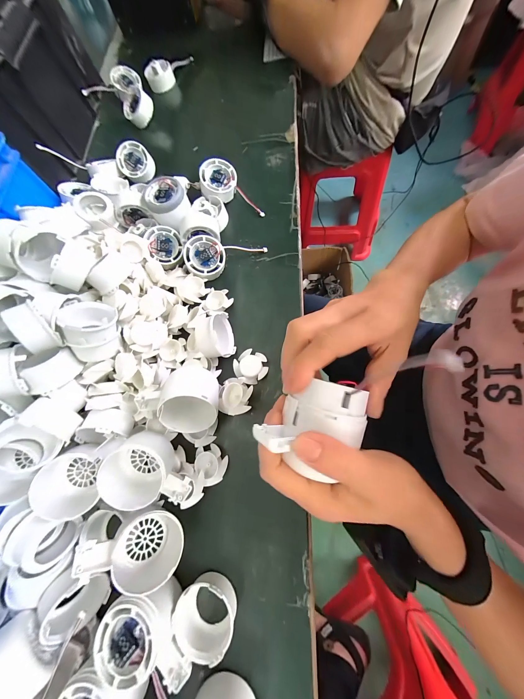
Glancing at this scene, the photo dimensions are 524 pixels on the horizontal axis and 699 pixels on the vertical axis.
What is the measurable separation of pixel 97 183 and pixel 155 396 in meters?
0.38

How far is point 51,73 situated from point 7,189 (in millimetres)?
263

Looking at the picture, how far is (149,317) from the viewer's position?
11.00 inches

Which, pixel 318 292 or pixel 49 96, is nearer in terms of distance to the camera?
pixel 49 96

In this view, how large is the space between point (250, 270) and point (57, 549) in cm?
37.4

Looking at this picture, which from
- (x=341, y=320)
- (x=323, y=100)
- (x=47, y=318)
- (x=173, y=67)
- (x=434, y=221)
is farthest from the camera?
(x=323, y=100)

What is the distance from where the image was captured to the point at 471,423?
0.23m

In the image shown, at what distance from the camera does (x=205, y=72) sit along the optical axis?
1.647 feet

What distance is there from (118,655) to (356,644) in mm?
700

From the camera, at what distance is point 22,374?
0.23 meters

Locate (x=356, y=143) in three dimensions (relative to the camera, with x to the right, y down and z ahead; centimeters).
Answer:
(26.7, -58.5, 66.8)

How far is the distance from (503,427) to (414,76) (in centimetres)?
78.9

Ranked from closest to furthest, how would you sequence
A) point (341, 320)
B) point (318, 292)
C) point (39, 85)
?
1. point (341, 320)
2. point (39, 85)
3. point (318, 292)

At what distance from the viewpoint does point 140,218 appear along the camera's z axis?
364mm

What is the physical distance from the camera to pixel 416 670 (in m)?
0.51

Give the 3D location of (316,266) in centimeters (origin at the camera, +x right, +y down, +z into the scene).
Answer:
(22.3, -33.7, 95.8)

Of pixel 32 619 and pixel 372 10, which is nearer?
pixel 32 619

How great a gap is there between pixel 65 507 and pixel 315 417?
283mm

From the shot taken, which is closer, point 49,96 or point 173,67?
point 49,96

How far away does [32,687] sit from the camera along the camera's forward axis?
19.0cm

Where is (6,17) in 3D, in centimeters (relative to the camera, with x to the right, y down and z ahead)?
(-36.3, -47.1, 33.5)

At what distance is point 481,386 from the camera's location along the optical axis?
21.8 cm

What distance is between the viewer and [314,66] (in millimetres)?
448
